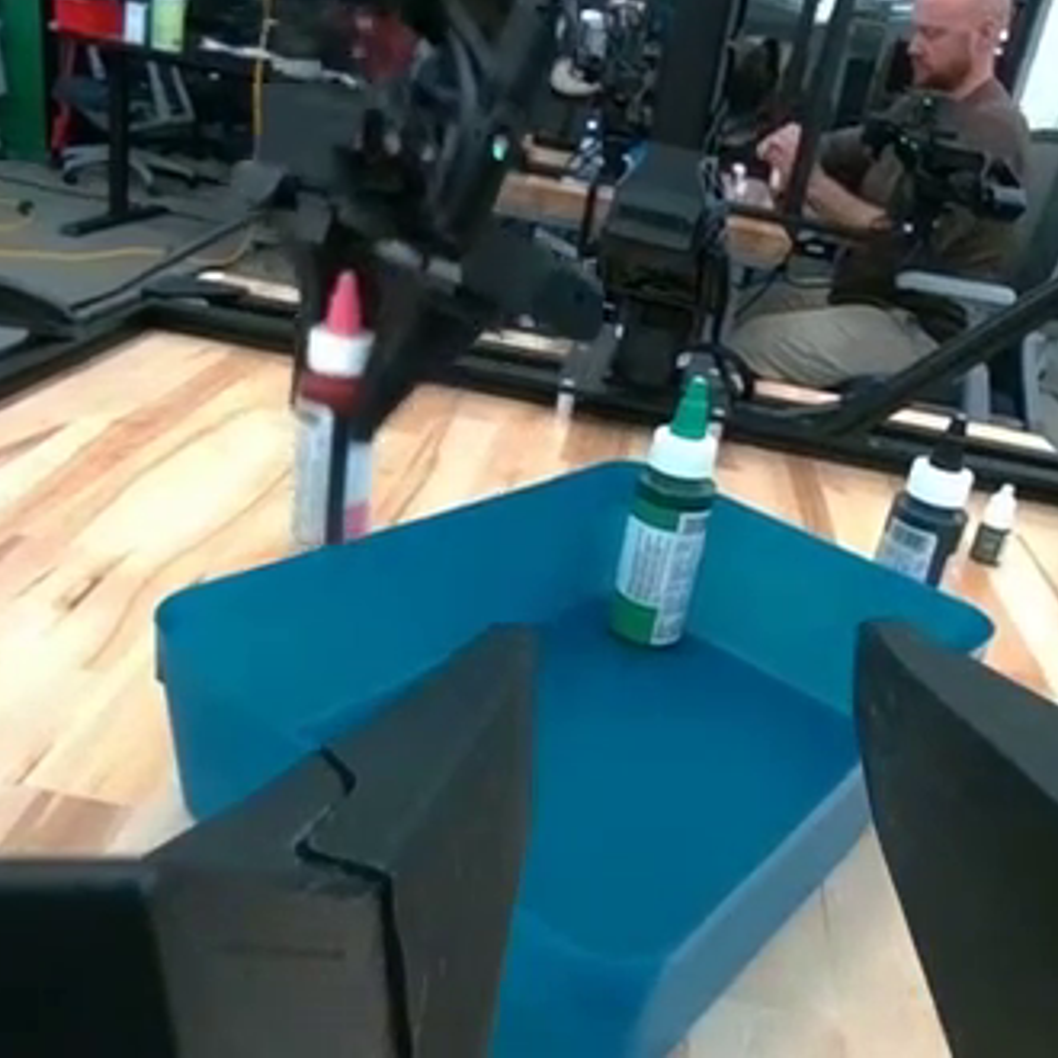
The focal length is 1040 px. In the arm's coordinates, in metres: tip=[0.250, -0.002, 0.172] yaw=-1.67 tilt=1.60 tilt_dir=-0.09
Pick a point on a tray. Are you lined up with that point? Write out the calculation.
Tray: pixel (700, 803)
Going straight down, the gripper lands: below the picture
Offset right in the picture ~ 0.053 m
Offset up in the picture ~ 0.224 m
Picture right, in the arm's axes = (cos(yaw), sin(yaw)) = (cos(-1.67), sin(-1.67)) = (-0.099, -0.995)
Picture up, in the arm's axes = (-sin(yaw), cos(yaw)) = (0.995, -0.099)
Move = offset right * picture right + offset up * picture up = 0.053 * (-0.099, -0.995) + 0.224 * (0.995, -0.099) = (0.218, -0.075) m
New position = tip + move = (0.250, -0.002) + (0.218, -0.075) = (0.468, -0.077) m
Distance to move = sqrt(0.218**2 + (-0.075)**2) = 0.231 m
Lined up (within 0.02 m)? 0.231 >= 0.02, so no
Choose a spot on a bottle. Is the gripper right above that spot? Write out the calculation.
Bottle: pixel (678, 482)
Going straight down, the gripper lands: below the picture
Offset right in the picture ~ 0.032 m
Offset up in the picture ~ 0.319 m
Picture right, in the arm's axes = (cos(yaw), sin(yaw)) = (cos(-1.67), sin(-1.67)) = (-0.099, -0.995)
Picture up, in the arm's axes = (-sin(yaw), cos(yaw)) = (0.995, -0.099)
Move = offset right * picture right + offset up * picture up = 0.032 * (-0.099, -0.995) + 0.319 * (0.995, -0.099) = (0.314, -0.063) m
New position = tip + move = (0.250, -0.002) + (0.314, -0.063) = (0.564, -0.065) m
Distance to move = sqrt(0.314**2 + (-0.063)**2) = 0.320 m
Lined up (within 0.02 m)? 0.320 >= 0.02, so no
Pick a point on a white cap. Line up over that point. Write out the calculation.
White cap: pixel (940, 485)
Going straight down, the gripper lands: below the picture
Offset right in the picture ~ 0.153 m
Offset up in the picture ~ 0.351 m
Picture right, in the arm's axes = (cos(yaw), sin(yaw)) = (cos(-1.67), sin(-1.67)) = (-0.099, -0.995)
Picture up, in the arm's axes = (-sin(yaw), cos(yaw)) = (0.995, -0.099)
Move = offset right * picture right + offset up * picture up = 0.153 * (-0.099, -0.995) + 0.351 * (0.995, -0.099) = (0.334, -0.187) m
New position = tip + move = (0.250, -0.002) + (0.334, -0.187) = (0.584, -0.189) m
Distance to move = sqrt(0.334**2 + (-0.187)**2) = 0.383 m
Lined up already (within 0.02 m)? 0.383 >= 0.02, so no
